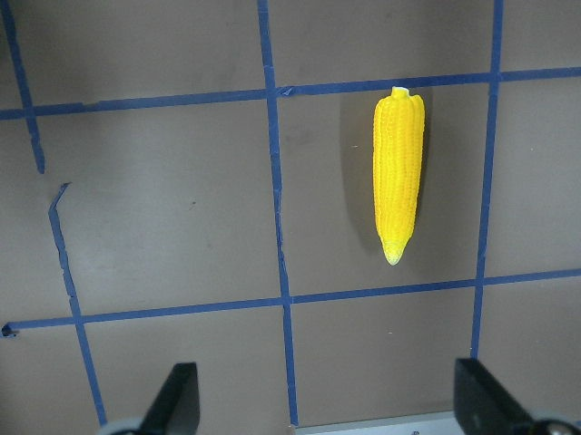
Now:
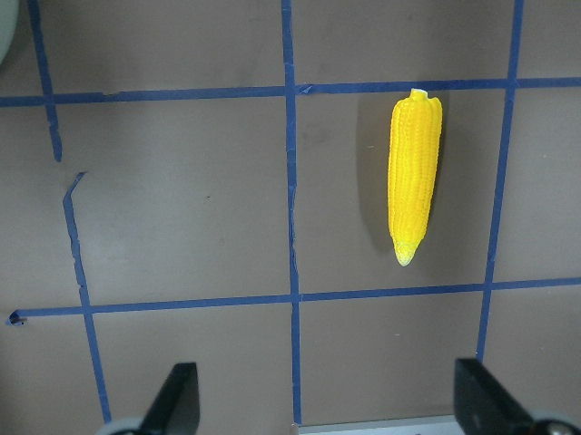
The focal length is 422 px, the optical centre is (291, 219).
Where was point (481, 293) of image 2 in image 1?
[473, 288]
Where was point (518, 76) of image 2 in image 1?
[502, 69]
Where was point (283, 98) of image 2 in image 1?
[264, 101]
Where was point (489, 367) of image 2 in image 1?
[487, 365]
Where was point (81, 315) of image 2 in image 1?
[73, 326]
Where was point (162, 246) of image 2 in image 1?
[150, 254]
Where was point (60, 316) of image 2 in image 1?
[52, 327]
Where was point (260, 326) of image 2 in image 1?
[253, 330]
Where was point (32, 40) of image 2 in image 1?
[9, 53]
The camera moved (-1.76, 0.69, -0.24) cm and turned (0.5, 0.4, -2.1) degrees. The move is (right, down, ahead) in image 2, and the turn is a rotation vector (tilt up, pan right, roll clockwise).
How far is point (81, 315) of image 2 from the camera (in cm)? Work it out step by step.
Match in image 1: (73, 326)
Lens distortion: small
Without the rotation = (73, 326) rotated by (-0.5, -0.4, 2.1) degrees = (65, 322)
Shift in x = 65 - 81 = -16 px
Pixels from centre = 65 - 291 = -226 px
Depth = (focal length * move right - pixels from centre * move ahead) / shift = (422 * (-1.76) - (-226) * (-0.24)) / (-16) = (-742.72 - 54.24) / (-16) = -796.96 / (-16) = 49.8 cm
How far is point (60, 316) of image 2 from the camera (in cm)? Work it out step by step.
Match in image 1: (52, 327)
Lens distortion: small
Without the rotation = (52, 327) rotated by (-0.5, -0.4, 2.1) degrees = (44, 322)
Shift in x = 44 - 60 = -16 px
Pixels from centre = 44 - 291 = -247 px
Depth = (focal length * move right - pixels from centre * move ahead) / shift = (422 * (-1.76) - (-247) * (-0.24)) / (-16) = (-742.72 - 59.28) / (-16) = -802 / (-16) = 50.1 cm
